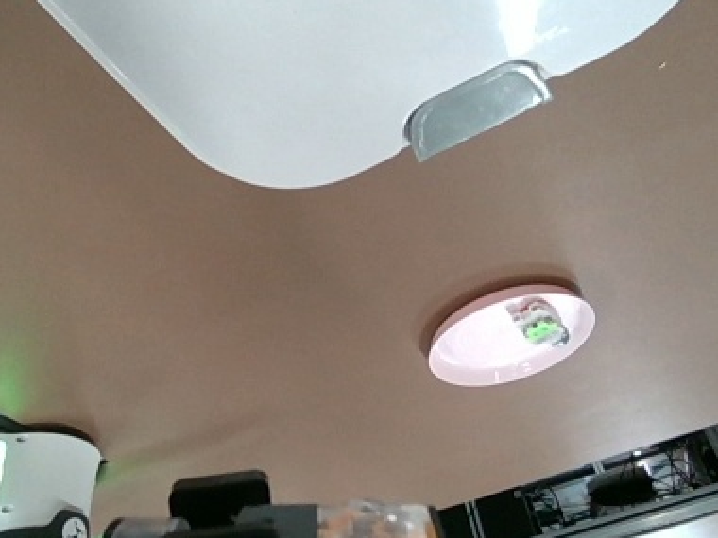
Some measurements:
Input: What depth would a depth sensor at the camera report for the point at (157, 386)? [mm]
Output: Approximately 760 mm.
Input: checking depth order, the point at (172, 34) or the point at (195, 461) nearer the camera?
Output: The point at (172, 34), it seems.
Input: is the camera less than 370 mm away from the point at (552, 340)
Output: Nope
